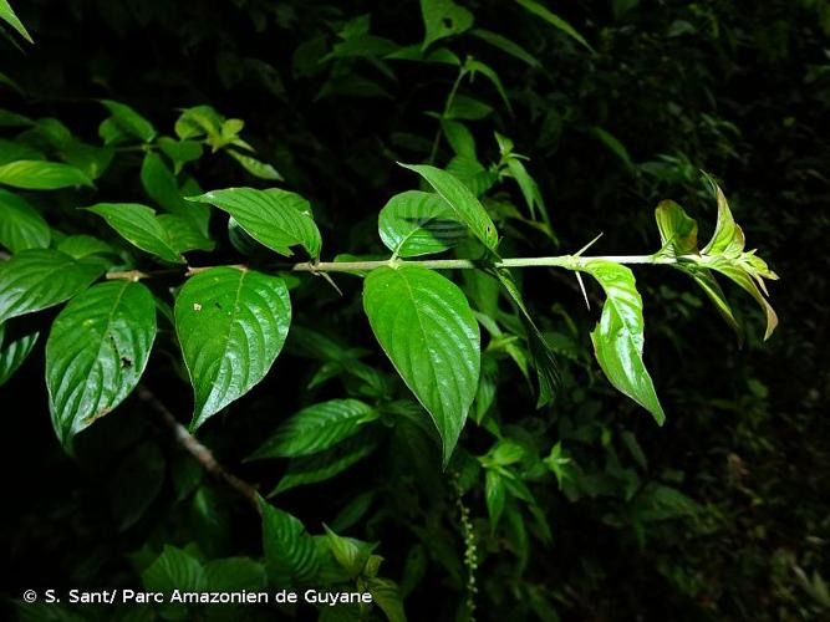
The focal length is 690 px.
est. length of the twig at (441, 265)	27 centimetres
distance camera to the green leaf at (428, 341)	28 centimetres
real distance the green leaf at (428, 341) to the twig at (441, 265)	6 centimetres
